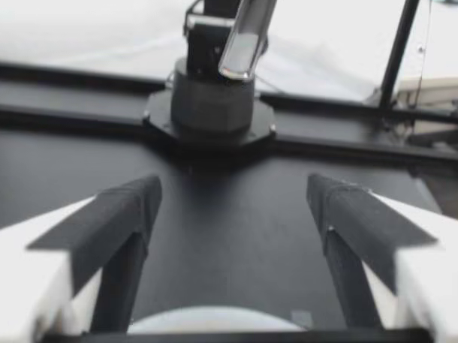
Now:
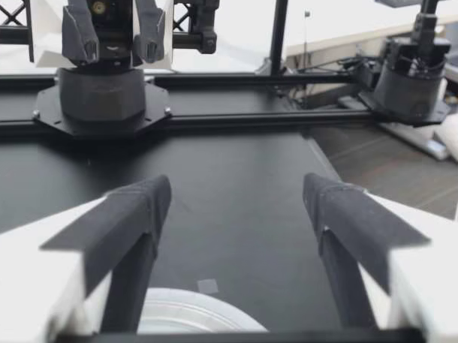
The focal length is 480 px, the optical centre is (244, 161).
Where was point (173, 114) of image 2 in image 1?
[278, 134]
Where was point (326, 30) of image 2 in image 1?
[441, 67]
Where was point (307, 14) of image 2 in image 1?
[421, 50]
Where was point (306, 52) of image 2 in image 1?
[420, 88]
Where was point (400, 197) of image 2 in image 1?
out of view
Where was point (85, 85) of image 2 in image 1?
[197, 93]
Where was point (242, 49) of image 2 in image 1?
[352, 77]
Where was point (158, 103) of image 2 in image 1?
[263, 120]
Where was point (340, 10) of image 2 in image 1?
[457, 49]
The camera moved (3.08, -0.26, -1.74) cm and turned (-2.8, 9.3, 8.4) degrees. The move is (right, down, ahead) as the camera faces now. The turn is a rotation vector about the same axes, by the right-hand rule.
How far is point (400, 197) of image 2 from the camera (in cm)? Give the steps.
Match in image 1: out of view, so can't triangulate
Depth by eye ~ 184.8 cm
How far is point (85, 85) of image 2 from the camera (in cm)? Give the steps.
Match in image 1: (197, 93)
Lens distortion: small
Without the rotation = (197, 93) rotated by (2.8, -9.3, -8.4) degrees = (104, 80)
Disparity in x = 104 - 85 = 19 px
Pixels from centre = 104 - 244 = -140 px
Depth = (focal length * move right - pixels from centre * move ahead) / disparity = (480 * 3.08 - (-140) * (-1.74)) / 19 = (1478.4 - 243.6) / 19 = 1234.8 / 19 = 65.0 cm
